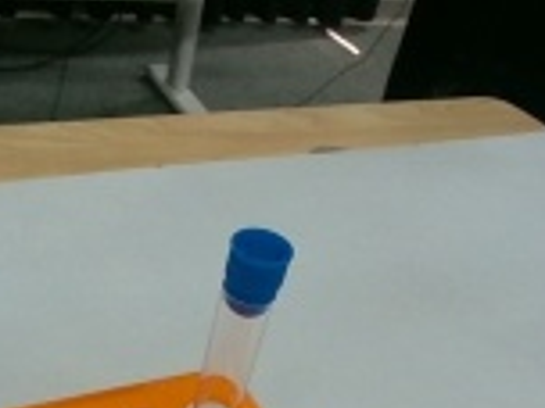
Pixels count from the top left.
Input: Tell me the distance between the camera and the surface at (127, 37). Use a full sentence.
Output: The surface at (127, 37) is at a depth of 2278 millimetres.
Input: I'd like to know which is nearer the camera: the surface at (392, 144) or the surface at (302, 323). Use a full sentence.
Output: Comparing the surface at (392, 144) with the surface at (302, 323), the nearer to the camera is the surface at (302, 323).
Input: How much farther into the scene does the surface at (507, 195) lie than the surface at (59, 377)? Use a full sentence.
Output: The distance from the camera to the surface at (507, 195) exceeds that to the surface at (59, 377) by 227 millimetres.
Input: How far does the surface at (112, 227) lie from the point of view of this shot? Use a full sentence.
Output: From where the picture was taken, the surface at (112, 227) is about 394 millimetres away.
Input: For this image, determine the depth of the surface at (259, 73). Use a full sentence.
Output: Measured from the camera, the surface at (259, 73) is 2255 millimetres away.
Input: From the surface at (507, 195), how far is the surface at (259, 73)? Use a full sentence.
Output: Taking depth into account, the surface at (507, 195) and the surface at (259, 73) are 1777 millimetres apart.
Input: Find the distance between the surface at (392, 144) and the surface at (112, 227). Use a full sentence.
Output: In the real scene, the surface at (392, 144) and the surface at (112, 227) are separated by 275 millimetres, point to point.
